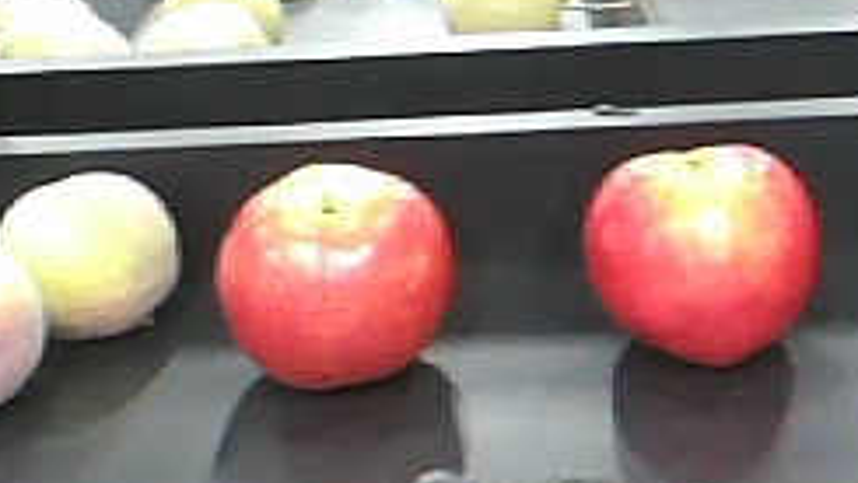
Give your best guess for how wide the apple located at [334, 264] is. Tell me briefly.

A grasp on the apple located at [334, 264] requires a jaw opening of about 9.8 cm.

